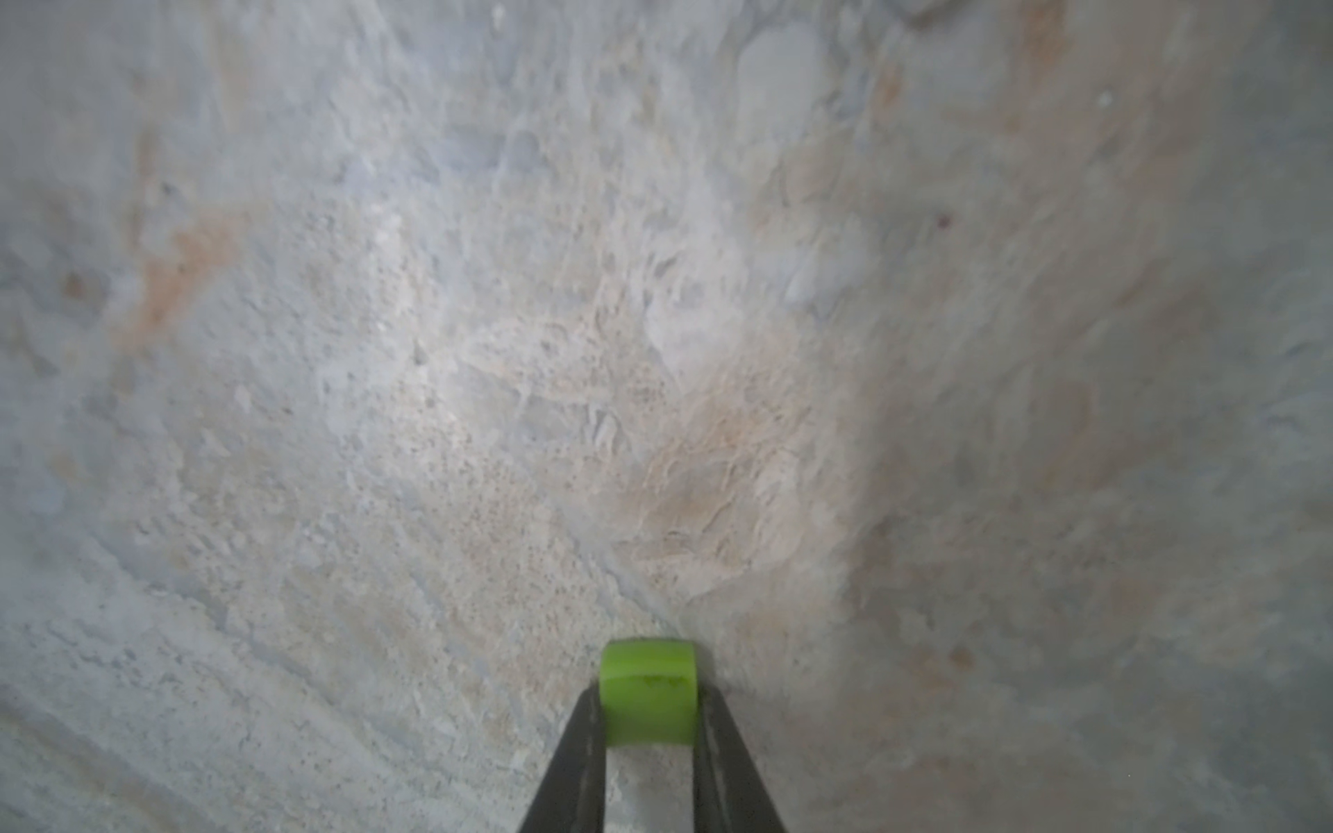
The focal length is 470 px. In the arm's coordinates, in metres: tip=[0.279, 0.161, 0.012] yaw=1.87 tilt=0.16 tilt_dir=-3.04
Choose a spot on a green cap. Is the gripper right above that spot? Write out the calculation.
Green cap: at (650, 674)
Spot straight below the gripper: (650, 707)
Offset right in the picture ≈ -0.001 m
Offset up in the picture ≈ 0.012 m
Picture right, in the arm's axes = (cos(yaw), sin(yaw)) = (cos(1.87), sin(1.87)) = (-0.295, 0.956)
Picture up, in the arm's axes = (-sin(yaw), cos(yaw)) = (-0.956, -0.295)
Move = offset right × picture right + offset up × picture up = -0.001 × (-0.295, 0.956) + 0.012 × (-0.956, -0.295) = (-0.011, -0.004) m
New position = tip + move = (0.279, 0.161) + (-0.011, -0.004) = (0.268, 0.157) m
Distance to move = √((-0.011)² + (-0.004)²) = 0.012 m
Lined up (within 0.02 m)? 0.012 < 0.02, so yes
